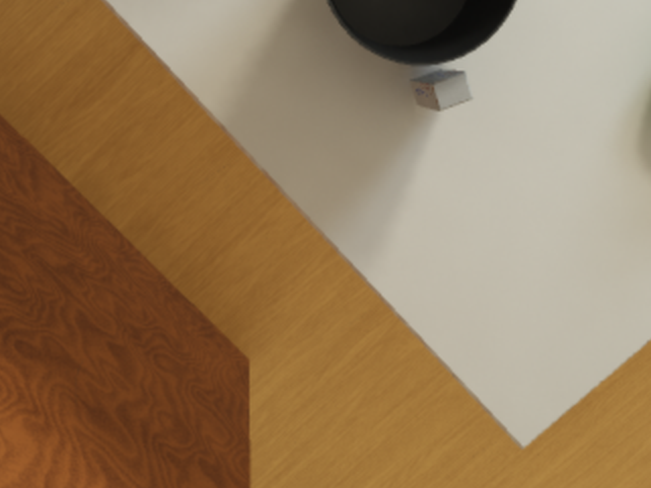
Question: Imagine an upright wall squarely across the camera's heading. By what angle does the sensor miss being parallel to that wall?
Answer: 77°.

